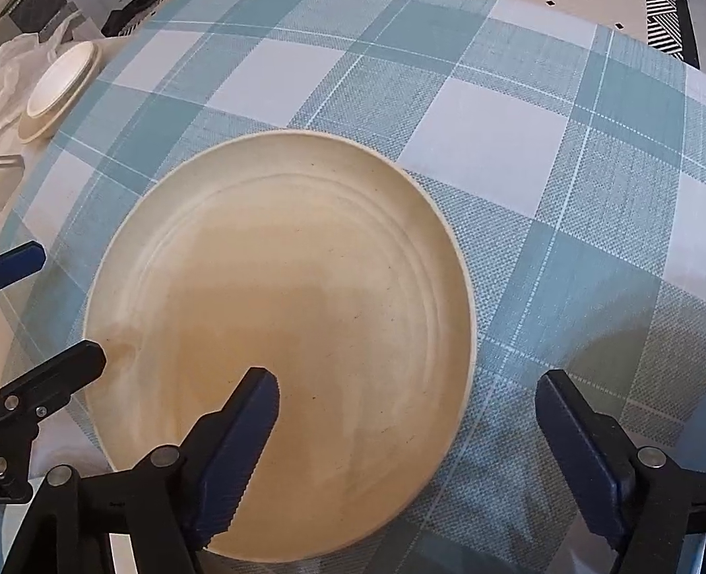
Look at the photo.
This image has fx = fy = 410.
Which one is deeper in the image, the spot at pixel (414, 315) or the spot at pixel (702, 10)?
the spot at pixel (702, 10)
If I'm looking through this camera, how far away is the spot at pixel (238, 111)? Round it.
24 cm
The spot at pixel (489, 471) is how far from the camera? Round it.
15 cm
